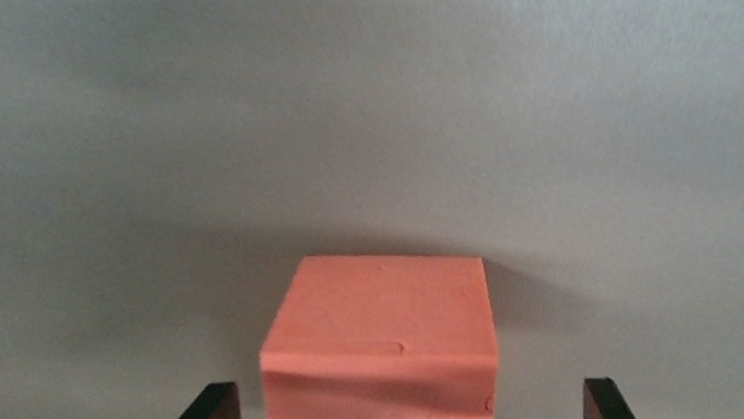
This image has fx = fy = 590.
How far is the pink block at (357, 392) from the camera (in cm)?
14.9
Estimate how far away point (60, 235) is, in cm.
19.3
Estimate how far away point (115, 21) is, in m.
0.173
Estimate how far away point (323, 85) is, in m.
0.181
